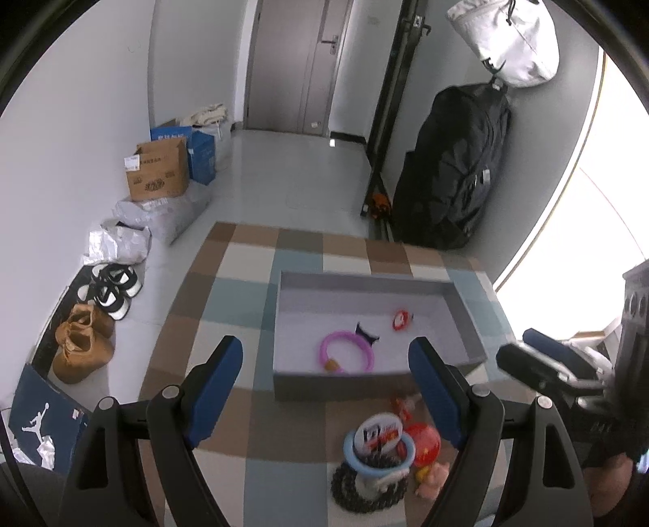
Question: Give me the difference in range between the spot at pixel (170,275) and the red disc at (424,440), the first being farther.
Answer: 60.2 centimetres

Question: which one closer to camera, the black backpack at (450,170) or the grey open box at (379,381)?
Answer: The grey open box

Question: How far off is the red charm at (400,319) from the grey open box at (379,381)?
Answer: 11.1 centimetres

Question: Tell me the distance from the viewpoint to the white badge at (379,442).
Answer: 16.4 centimetres

